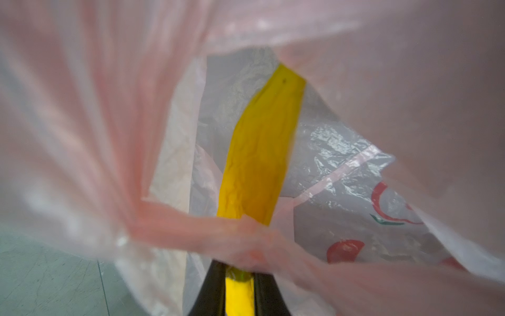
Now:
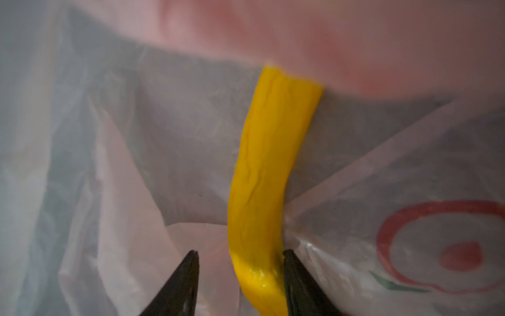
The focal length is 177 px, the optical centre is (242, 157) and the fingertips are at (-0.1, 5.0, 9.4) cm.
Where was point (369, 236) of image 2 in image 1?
[366, 196]
